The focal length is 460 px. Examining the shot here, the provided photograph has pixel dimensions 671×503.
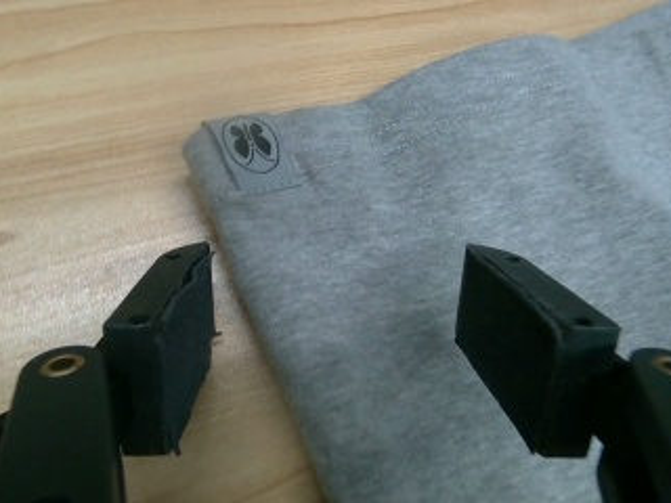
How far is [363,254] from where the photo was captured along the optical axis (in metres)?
0.11

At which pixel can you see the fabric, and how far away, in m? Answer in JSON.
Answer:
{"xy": [433, 210], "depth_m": 0.131}

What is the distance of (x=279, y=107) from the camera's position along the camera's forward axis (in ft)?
0.43

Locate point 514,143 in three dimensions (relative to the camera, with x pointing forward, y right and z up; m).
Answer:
(0.147, 0.055, 0.034)

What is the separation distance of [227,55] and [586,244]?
0.392ft

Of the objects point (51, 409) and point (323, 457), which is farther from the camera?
point (323, 457)

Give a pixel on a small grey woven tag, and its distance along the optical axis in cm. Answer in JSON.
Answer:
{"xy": [252, 151], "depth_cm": 11.8}

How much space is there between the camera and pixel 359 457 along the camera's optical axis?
0.283 feet

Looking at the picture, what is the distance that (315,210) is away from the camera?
0.12 m

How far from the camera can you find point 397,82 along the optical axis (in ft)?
0.48

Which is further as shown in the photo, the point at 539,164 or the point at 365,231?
the point at 539,164

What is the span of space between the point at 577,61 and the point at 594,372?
13.9 cm

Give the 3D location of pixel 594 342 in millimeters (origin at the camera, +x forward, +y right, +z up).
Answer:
(67, 36, -13)

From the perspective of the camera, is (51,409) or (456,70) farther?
(456,70)

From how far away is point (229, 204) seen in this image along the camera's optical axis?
112 mm

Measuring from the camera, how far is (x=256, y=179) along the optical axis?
117 mm

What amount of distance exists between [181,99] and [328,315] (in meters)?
0.08

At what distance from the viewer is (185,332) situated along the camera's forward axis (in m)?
0.07

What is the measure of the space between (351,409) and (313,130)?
78 millimetres
